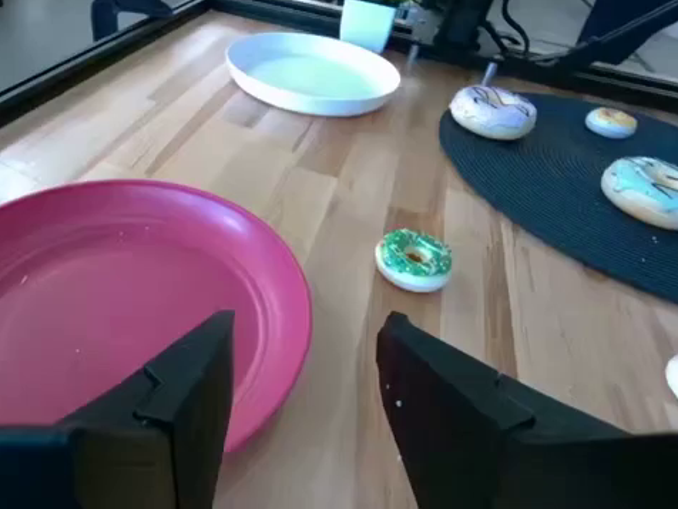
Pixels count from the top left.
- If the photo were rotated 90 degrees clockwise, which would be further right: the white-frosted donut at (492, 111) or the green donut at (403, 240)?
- the white-frosted donut
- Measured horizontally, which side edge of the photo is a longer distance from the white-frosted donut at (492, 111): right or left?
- left
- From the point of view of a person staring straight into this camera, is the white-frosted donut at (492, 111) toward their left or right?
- left
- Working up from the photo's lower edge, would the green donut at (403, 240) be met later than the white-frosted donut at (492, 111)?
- no
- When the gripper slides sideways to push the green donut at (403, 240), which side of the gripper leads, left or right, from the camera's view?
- right
